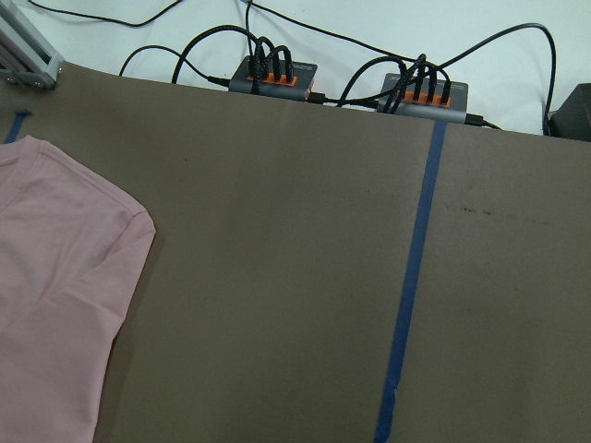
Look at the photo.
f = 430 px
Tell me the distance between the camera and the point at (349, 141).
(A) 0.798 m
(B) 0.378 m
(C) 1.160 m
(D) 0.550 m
B
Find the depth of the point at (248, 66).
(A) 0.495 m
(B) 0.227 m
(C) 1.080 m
A
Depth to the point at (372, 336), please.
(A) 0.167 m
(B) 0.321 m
B
